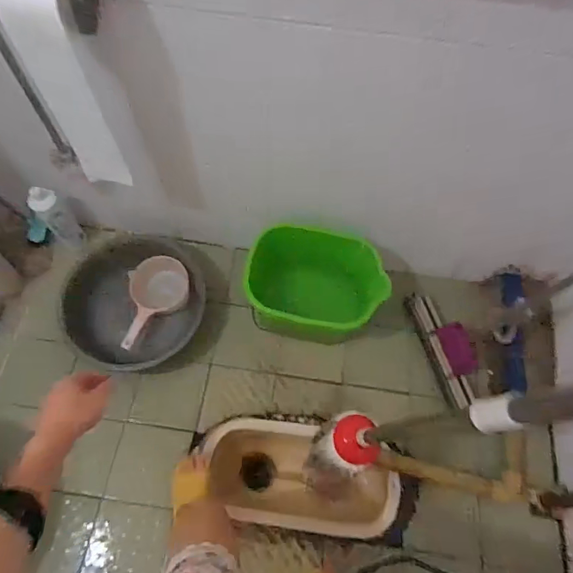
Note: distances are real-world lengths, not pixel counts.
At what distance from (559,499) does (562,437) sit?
15.0 centimetres

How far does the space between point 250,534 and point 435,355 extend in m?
0.673

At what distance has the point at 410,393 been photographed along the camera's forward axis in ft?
3.992

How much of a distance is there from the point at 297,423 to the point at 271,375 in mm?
154

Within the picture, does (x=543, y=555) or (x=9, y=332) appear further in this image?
(x=9, y=332)

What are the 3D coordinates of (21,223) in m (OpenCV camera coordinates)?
(-0.854, -0.204, 1.413)

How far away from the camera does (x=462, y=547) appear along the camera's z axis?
42.45 inches

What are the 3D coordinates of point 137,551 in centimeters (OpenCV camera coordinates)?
(-38.0, 67.6, 111.6)

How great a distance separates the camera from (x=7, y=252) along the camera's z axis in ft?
4.671

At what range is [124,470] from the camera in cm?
118.0

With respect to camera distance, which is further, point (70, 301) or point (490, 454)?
point (70, 301)

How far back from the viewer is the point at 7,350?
1.285 metres

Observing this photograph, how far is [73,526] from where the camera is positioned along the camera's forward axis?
109.9 cm

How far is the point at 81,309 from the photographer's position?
4.110 ft

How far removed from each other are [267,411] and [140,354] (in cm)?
39.7

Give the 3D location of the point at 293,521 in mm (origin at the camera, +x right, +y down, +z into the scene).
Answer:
(18, 610, 1138)

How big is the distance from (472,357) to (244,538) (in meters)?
0.767

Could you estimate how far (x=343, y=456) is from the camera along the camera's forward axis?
0.718 metres

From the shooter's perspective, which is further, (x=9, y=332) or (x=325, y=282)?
(x=9, y=332)

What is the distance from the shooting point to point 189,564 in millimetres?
570

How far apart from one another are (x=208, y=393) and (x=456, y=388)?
687mm
